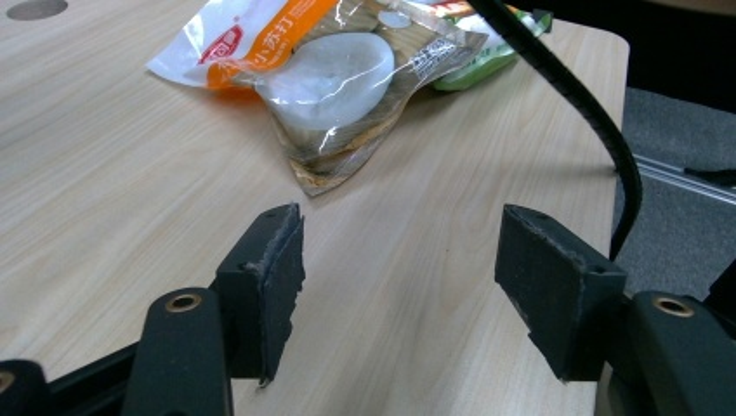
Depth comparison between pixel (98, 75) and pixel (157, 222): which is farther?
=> pixel (98, 75)
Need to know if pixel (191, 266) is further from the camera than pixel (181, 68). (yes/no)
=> no
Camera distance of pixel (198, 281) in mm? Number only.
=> 185
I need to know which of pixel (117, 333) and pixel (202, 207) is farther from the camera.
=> pixel (202, 207)
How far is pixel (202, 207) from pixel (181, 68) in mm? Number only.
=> 143
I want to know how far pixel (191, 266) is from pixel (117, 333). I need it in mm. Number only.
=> 42
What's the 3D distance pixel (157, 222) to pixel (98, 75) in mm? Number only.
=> 168
